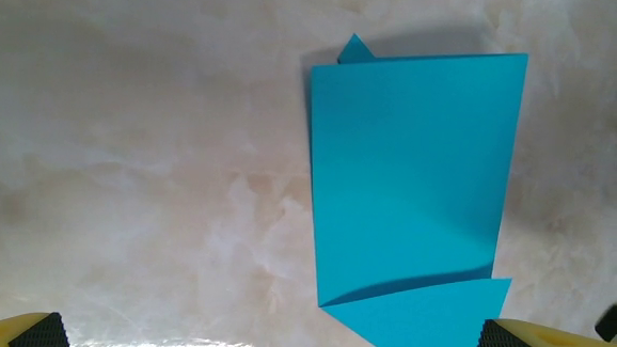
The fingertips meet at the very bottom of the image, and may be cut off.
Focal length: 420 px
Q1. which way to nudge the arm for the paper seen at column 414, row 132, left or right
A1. Right.

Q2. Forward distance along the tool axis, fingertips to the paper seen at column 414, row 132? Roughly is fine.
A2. 0.10 m.

